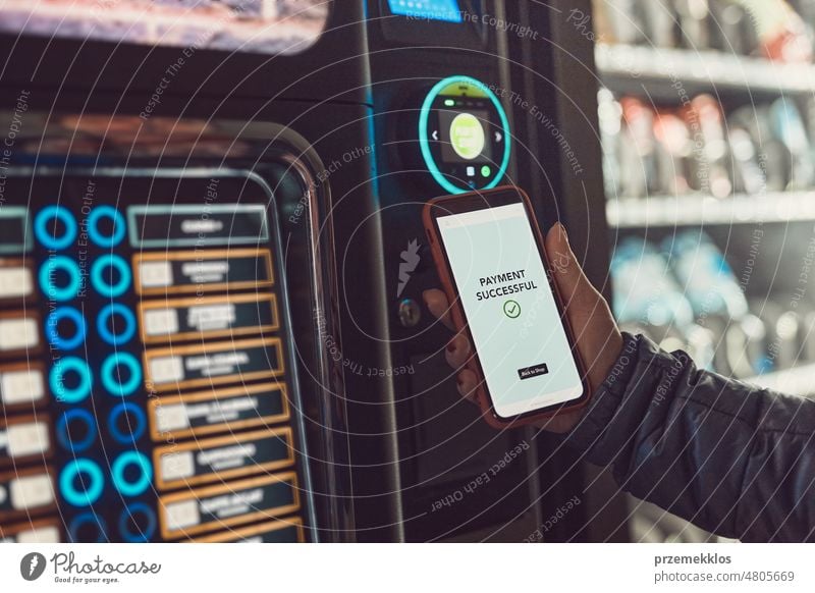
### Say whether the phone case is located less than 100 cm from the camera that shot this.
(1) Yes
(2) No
(1) Yes

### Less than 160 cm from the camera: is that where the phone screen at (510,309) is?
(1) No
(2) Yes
(2) Yes

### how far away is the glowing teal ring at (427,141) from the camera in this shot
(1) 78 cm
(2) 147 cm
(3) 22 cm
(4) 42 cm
(1) 78 cm

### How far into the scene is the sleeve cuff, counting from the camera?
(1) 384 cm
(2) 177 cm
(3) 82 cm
(3) 82 cm

